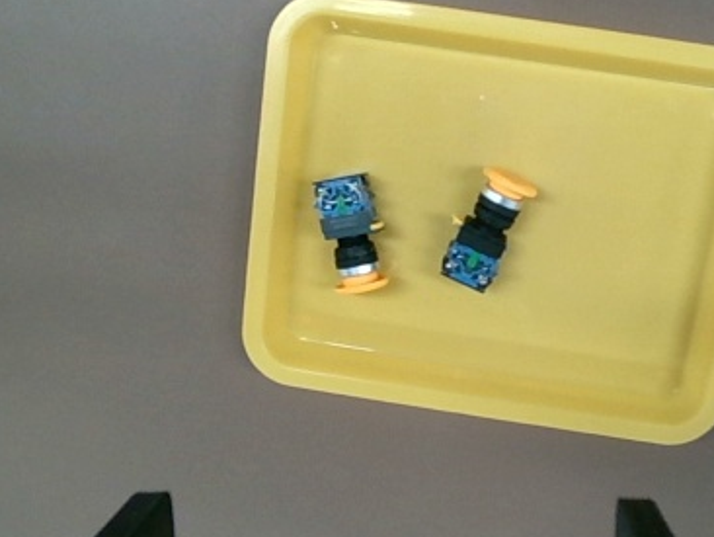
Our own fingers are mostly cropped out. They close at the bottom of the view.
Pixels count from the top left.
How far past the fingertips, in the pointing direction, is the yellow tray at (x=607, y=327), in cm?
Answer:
36.2
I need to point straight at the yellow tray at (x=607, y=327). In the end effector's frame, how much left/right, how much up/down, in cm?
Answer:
12.2 to the right, 4.3 down
